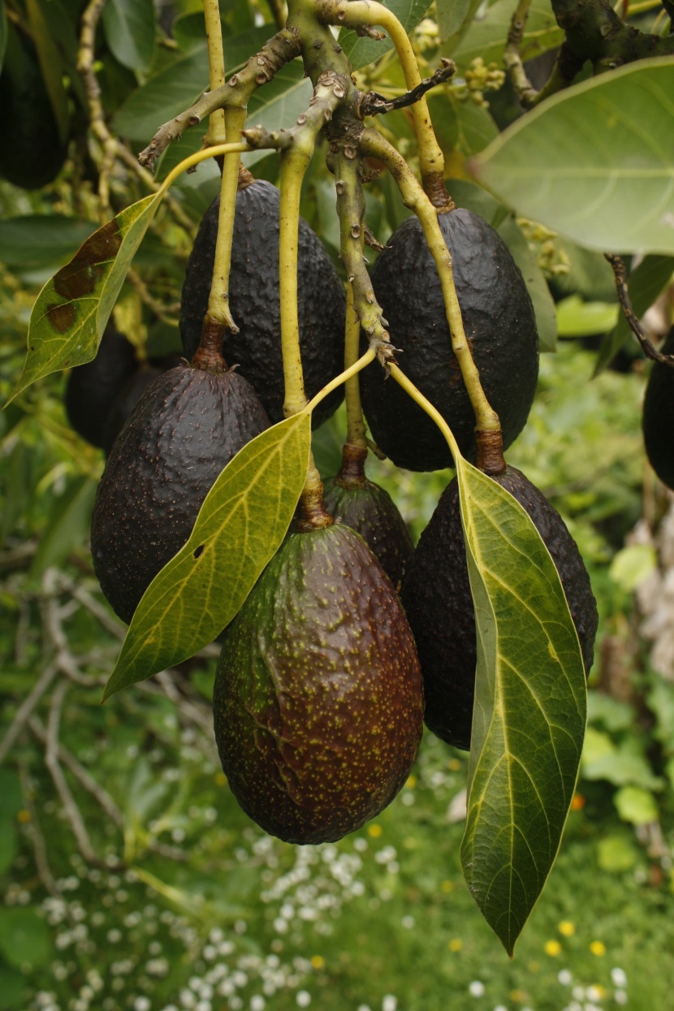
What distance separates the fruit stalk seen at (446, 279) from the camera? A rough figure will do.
roughly 45 cm
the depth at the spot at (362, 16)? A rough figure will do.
roughly 44 cm
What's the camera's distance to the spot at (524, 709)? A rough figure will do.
roughly 43 cm
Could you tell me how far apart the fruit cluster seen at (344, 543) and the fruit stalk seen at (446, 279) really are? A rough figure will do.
roughly 9 cm
